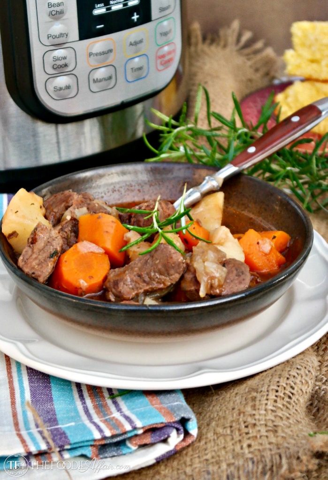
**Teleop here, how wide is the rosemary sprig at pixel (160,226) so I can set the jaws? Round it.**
about 4 centimetres

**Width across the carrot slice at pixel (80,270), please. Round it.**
about 3 centimetres

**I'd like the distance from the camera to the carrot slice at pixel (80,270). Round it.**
about 50 centimetres

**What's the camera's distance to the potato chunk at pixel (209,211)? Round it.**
about 57 centimetres

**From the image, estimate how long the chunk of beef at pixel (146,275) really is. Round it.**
about 4 centimetres

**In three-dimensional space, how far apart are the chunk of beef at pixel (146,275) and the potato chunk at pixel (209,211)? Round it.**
about 10 centimetres

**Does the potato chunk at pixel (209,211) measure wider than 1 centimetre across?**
yes

